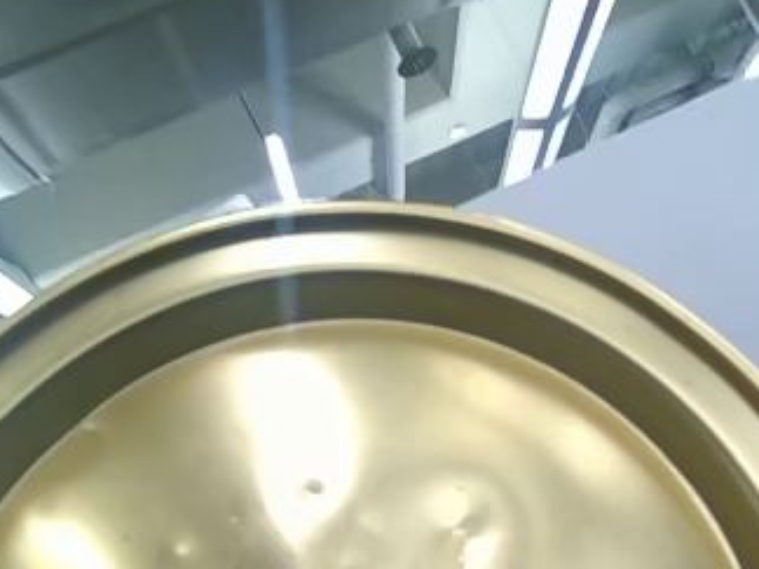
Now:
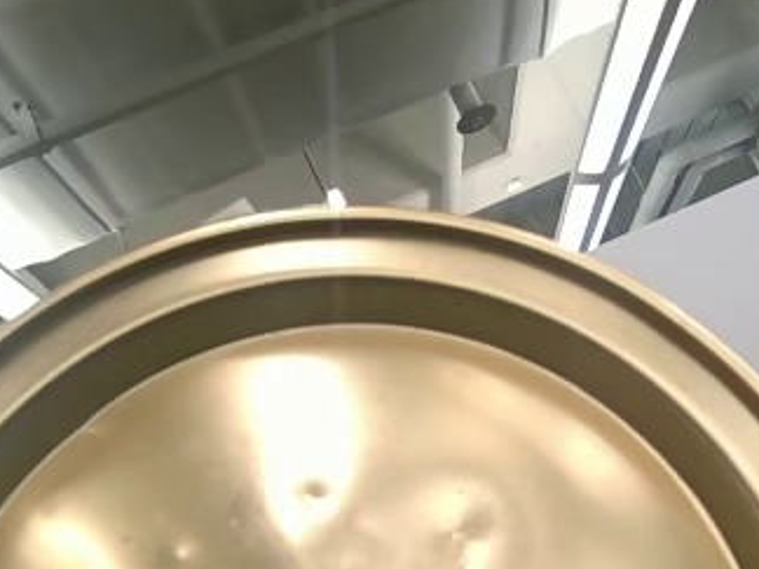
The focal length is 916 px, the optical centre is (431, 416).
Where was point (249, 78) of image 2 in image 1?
[180, 17]
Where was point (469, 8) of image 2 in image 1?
out of view
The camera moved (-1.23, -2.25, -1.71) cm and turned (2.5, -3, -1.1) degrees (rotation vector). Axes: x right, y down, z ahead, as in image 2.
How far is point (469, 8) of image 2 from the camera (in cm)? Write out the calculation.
Match in image 1: out of view, so can't triangulate
Depth by eye ≈ 187.9 cm
